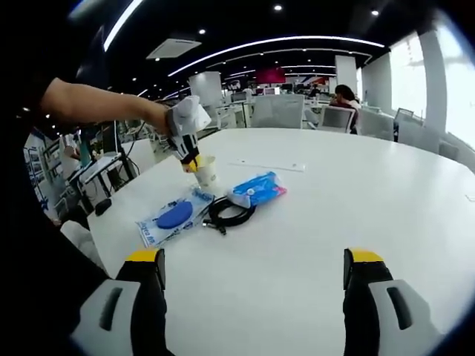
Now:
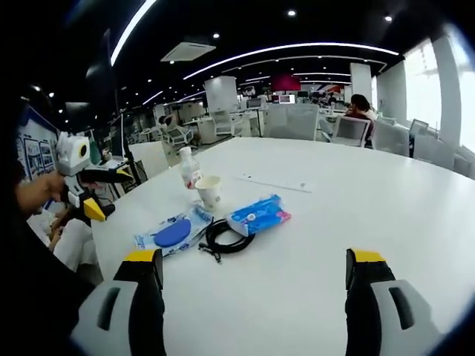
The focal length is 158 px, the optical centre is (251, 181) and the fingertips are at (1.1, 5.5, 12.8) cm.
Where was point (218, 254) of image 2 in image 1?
[223, 227]
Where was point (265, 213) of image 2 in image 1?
[262, 189]
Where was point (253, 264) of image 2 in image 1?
[255, 236]
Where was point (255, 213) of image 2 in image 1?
[254, 188]
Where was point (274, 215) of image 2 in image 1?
[270, 190]
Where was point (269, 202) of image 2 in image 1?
[265, 178]
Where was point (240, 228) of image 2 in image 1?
[242, 201]
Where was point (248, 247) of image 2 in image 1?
[249, 219]
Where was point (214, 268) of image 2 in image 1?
[219, 242]
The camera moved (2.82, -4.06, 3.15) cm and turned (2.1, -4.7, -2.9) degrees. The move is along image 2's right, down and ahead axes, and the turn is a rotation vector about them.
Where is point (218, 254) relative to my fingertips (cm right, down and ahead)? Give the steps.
Match in image 1: (223, 227)
Lens distortion: too large to triangulate
Estimated depth: about 29.8 cm
Right of the camera: about -7.0 cm
Down from the camera: about 15.2 cm
From the fingertips = (right, down, depth) - fingertips = (-7.0, 15.2, 29.8) - (1.1, 5.5, 12.8) = (-8.1, 9.7, 17.0) cm
If I closed now, would that point be between the fingertips? no
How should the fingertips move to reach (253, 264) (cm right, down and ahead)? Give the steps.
Match in image 1: (255, 236)
Lens distortion: too large to triangulate
Estimated depth: about 27.6 cm
Right of the camera: about 0.3 cm
Down from the camera: about 16.2 cm
From the fingertips = (right, down, depth) - fingertips = (0.3, 16.2, 27.6) - (1.1, 5.5, 12.8) = (-0.8, 10.7, 14.8) cm
If I closed now, would that point be between the fingertips? no
